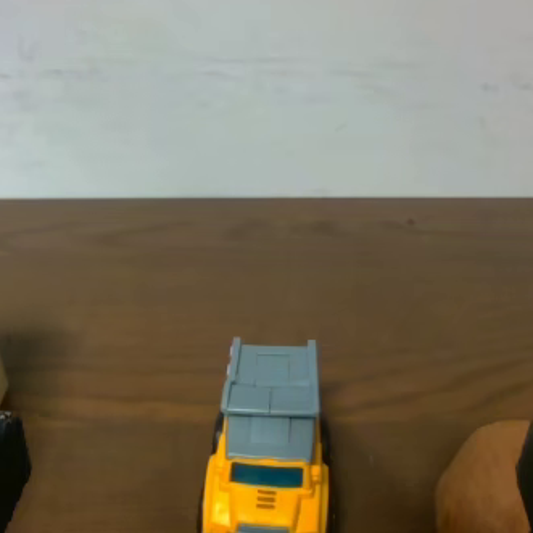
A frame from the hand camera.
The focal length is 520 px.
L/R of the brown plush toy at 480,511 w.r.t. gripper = Right.
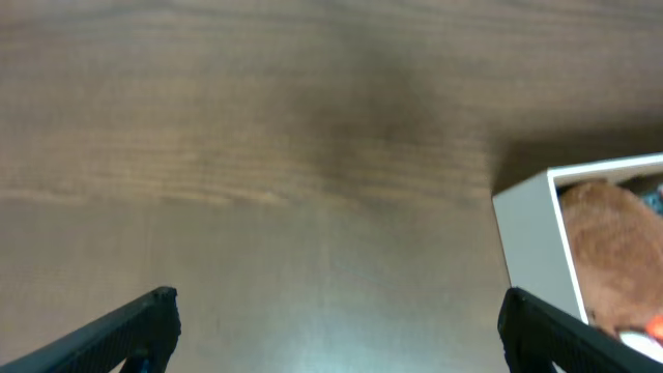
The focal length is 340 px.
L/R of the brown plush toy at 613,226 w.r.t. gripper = Right.
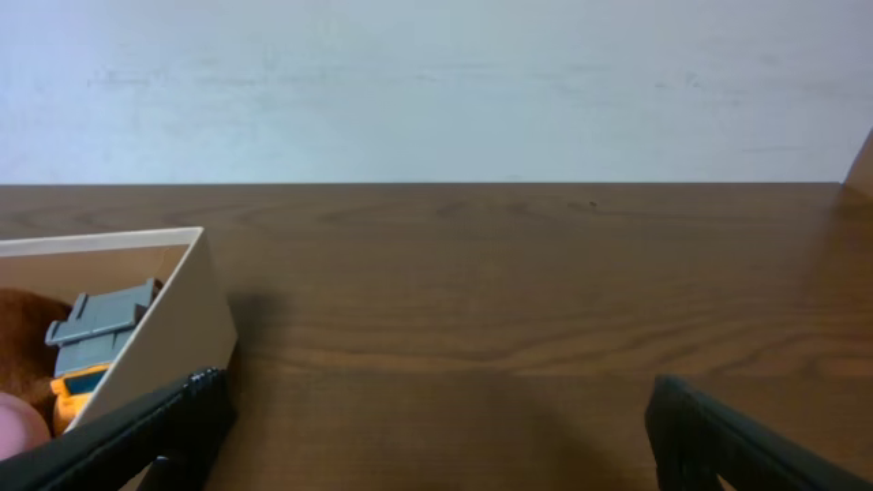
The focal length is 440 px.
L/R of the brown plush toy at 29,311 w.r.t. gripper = Left.
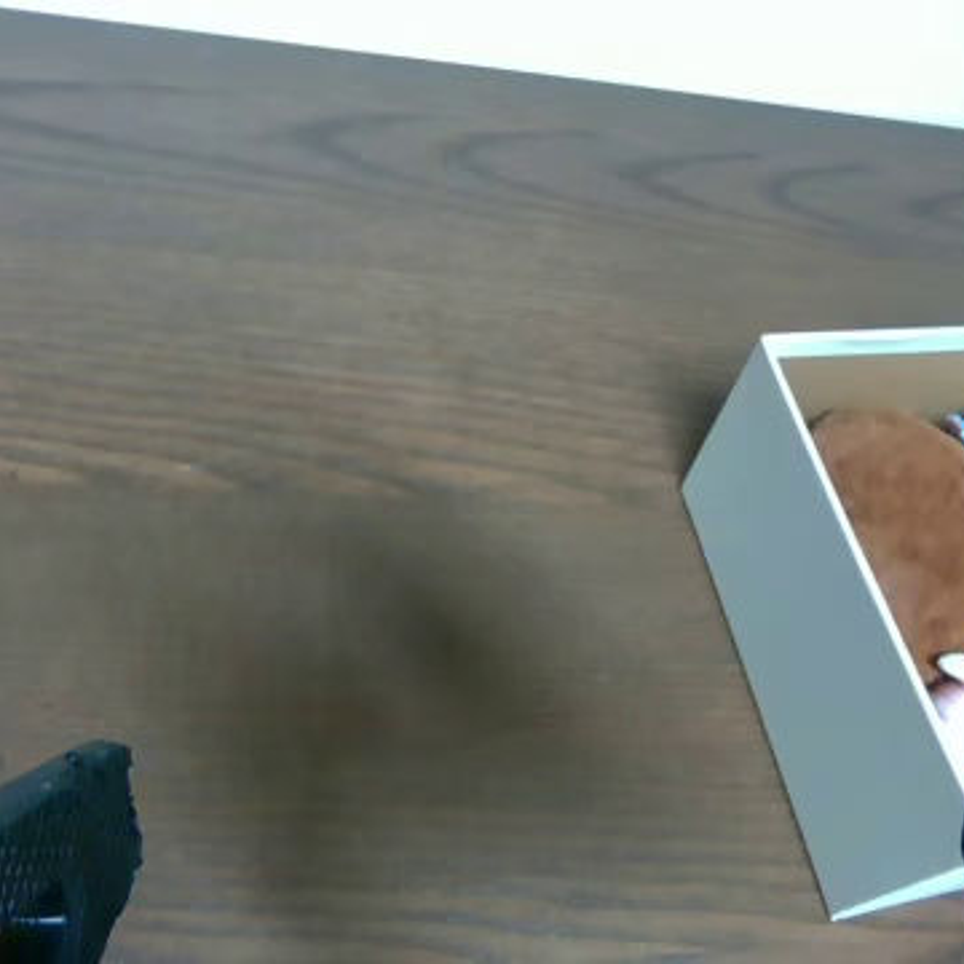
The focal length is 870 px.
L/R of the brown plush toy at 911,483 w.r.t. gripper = Right.
